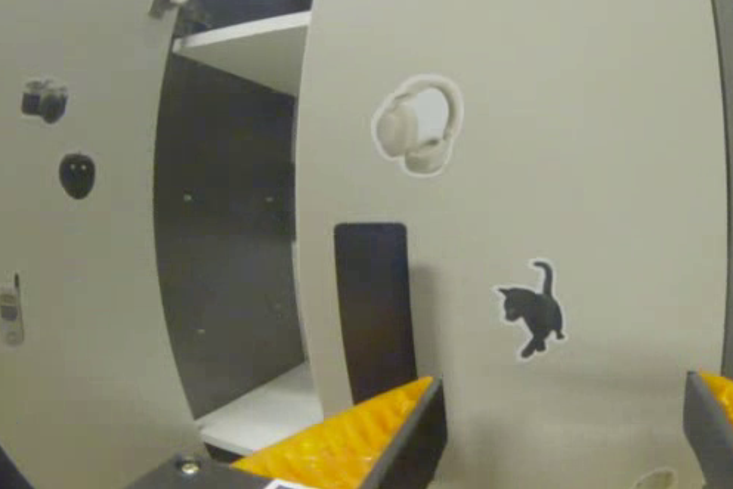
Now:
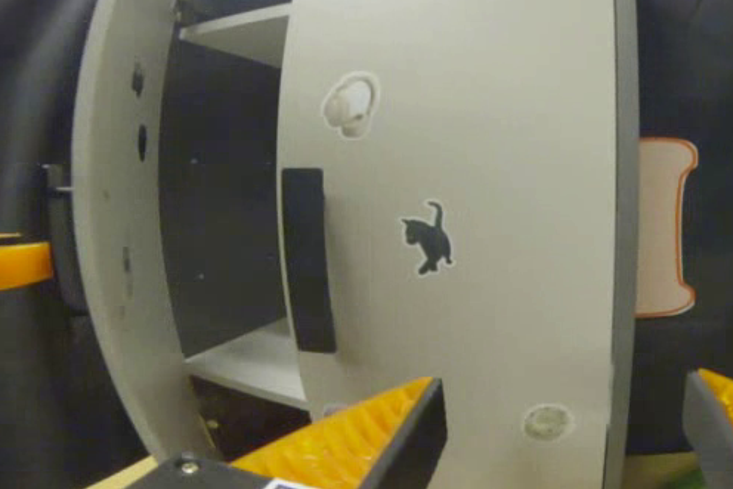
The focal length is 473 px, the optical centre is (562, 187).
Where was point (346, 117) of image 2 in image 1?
[412, 141]
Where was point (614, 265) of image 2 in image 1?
[730, 314]
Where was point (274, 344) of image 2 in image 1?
[290, 404]
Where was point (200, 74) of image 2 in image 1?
[193, 93]
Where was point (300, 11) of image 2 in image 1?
[324, 17]
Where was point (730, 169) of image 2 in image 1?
out of view
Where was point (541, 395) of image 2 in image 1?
[645, 460]
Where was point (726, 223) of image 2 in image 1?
out of view
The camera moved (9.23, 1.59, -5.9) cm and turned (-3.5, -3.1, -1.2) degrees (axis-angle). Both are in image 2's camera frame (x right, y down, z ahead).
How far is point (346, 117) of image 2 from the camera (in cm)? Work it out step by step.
In image 1: (412, 141)
Lens distortion: too large to triangulate
Depth by eye ≈ 35.9 cm
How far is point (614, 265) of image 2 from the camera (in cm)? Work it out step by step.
In image 1: (730, 314)
Lens distortion: too large to triangulate
Depth by eye ≈ 36.5 cm
